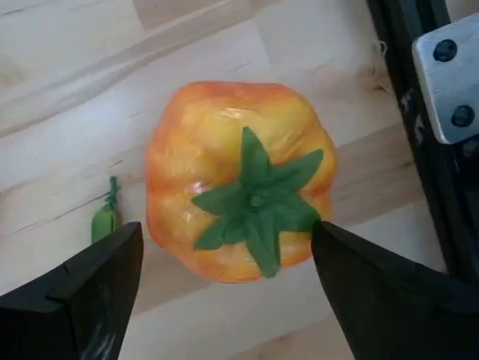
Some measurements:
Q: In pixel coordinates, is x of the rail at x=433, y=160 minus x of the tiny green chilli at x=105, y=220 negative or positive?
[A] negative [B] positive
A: B
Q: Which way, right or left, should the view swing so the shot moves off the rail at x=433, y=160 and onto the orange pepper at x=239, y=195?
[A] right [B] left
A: B
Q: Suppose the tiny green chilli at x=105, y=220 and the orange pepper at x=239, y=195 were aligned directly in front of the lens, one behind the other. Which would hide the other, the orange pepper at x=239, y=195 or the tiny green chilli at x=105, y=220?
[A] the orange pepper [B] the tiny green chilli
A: A
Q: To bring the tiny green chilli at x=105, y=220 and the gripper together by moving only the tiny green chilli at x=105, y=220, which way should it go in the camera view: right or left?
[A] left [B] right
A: B
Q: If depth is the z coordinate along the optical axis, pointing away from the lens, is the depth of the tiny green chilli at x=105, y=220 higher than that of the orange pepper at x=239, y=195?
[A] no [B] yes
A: B
